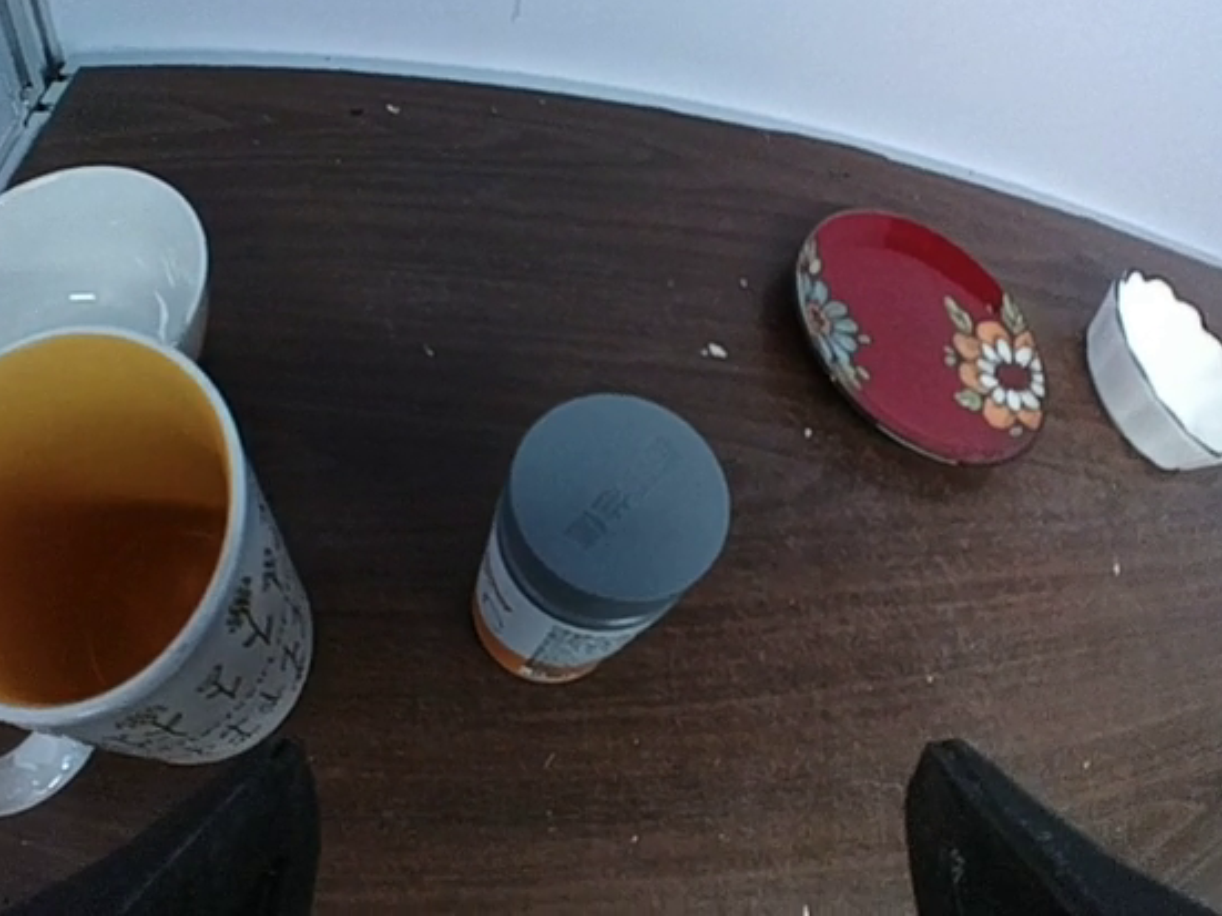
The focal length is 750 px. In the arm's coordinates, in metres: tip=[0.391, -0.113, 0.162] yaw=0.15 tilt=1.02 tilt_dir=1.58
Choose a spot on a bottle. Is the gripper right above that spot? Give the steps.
Bottle: pixel (615, 504)
Where the gripper would land: (504, 815)
Gap right in the picture: about 0.010 m
Gap up in the picture: about 0.065 m
Picture right, in the arm's axes = (cos(yaw), sin(yaw)) = (cos(0.15), sin(0.15)) = (0.989, 0.149)
Picture up, in the arm's axes = (-sin(yaw), cos(yaw)) = (-0.149, 0.989)
Move = gap right * picture right + gap up * picture up = 0.010 * (0.989, 0.149) + 0.065 * (-0.149, 0.989) = (0.000, 0.066) m
Target = tip + move = (0.391, -0.113) + (0.000, 0.066) = (0.391, -0.047) m
Length of the move = sqrt(0.000^2 + 0.066^2) = 0.066 m
Lined up (within 0.02 m)? 0.066 >= 0.02, so no
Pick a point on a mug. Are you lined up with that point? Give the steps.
Mug: pixel (92, 584)
Where the gripper would land: (504, 815)
Gap right in the picture: about -0.143 m
Gap up in the picture: about 0.051 m
Picture right, in the arm's axes = (cos(yaw), sin(yaw)) = (cos(0.15), sin(0.15)) = (0.989, 0.149)
Picture up, in the arm's axes = (-sin(yaw), cos(yaw)) = (-0.149, 0.989)
Move = gap right * picture right + gap up * picture up = -0.143 * (0.989, 0.149) + 0.051 * (-0.149, 0.989) = (-0.149, 0.029) m
Target = tip + move = (0.391, -0.113) + (-0.149, 0.029) = (0.242, -0.084) m
Length of the move = sqrt((-0.149)^2 + 0.029^2) = 0.152 m
Lined up (within 0.02 m)? 0.152 >= 0.02, so no
